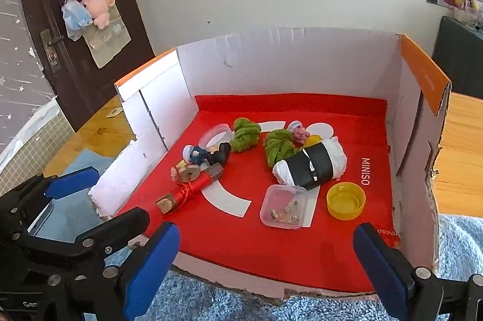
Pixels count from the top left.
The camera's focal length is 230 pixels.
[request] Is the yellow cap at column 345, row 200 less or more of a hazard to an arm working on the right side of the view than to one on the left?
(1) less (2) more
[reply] (2)
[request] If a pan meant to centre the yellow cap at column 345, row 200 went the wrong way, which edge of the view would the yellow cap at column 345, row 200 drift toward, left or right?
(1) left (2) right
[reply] (2)
